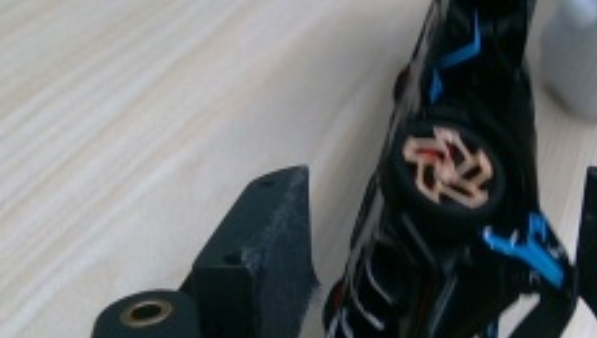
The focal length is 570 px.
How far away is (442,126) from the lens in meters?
0.101

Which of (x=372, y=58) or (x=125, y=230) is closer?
(x=125, y=230)

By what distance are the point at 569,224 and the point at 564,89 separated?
5.8cm

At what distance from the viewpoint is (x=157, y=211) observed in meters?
0.170

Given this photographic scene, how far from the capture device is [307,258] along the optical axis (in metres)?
0.105

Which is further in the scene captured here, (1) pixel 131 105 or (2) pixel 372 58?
(2) pixel 372 58

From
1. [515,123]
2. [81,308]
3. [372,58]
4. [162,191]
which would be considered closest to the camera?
[515,123]

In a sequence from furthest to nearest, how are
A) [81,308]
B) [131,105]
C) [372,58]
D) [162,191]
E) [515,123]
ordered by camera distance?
1. [372,58]
2. [131,105]
3. [162,191]
4. [81,308]
5. [515,123]

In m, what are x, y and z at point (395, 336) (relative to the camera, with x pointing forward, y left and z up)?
(0.108, -0.019, -0.033)

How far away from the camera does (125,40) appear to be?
0.707 ft

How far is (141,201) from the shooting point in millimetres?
173

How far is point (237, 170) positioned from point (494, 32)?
0.287 ft

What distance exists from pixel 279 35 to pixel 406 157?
140 millimetres

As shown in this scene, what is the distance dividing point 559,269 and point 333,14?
0.554ft

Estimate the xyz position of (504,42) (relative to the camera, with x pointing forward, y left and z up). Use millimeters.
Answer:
(138, -53, 32)

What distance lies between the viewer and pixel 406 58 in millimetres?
218

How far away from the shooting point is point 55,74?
0.203m

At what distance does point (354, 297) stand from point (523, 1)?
3.92 inches

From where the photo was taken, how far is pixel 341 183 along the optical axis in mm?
179

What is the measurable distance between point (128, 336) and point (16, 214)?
0.118m

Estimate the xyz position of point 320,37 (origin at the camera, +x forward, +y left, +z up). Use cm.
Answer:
(22.3, -0.9, 5.1)

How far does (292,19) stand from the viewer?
22.9 cm

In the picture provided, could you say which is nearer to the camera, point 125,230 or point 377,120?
point 125,230
